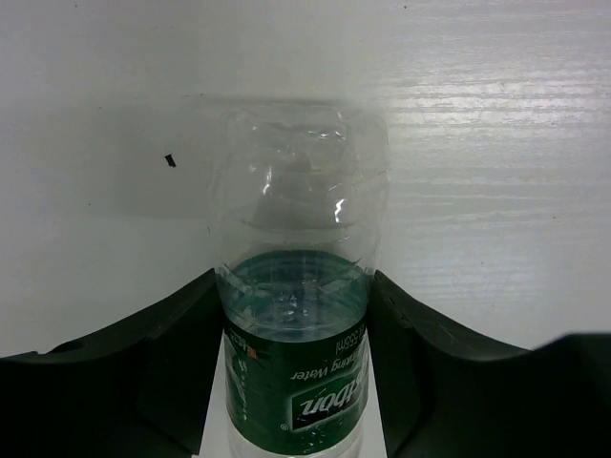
(1) Locate the dark green label and estimate the distance from the camera (metres).
Solution: [294, 363], 0.120 m
